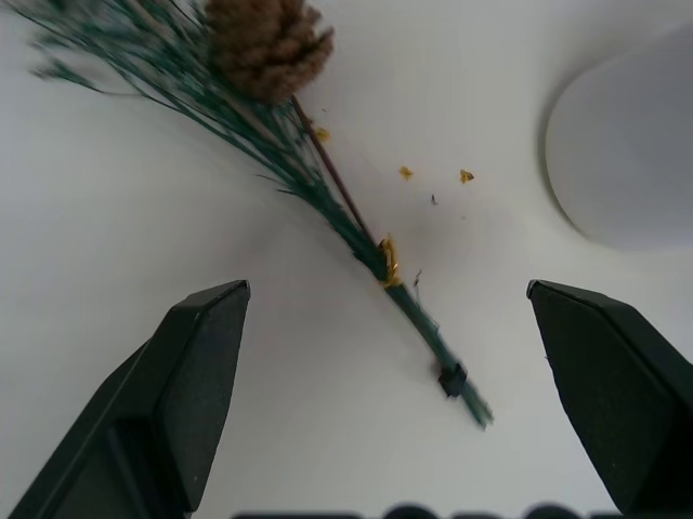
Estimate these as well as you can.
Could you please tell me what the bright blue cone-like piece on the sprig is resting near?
The cone-like piece is brown, not blue; it's by the green sprigs.
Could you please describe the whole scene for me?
A bundle of green artificial-looking sprigs with a brown, pine cone-like piece lies diagonally on a white surface, with a few small yellowish bits scattered beside it. A rounded white object sits at the right edge. Two dark gripper fingers reach in from the lower left and lower right.
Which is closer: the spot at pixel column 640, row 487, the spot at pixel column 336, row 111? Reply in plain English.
Between the spot at pixel column 640, row 487 and the spot at pixel column 336, row 111, the one closer to the camera is the spot at pixel column 640, row 487.
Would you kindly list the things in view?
Green sprig bundle with a brown cone-like piece, small yellowish bits, rounded white object, dark gripper fingers, white surface.
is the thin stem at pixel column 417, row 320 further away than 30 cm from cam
no
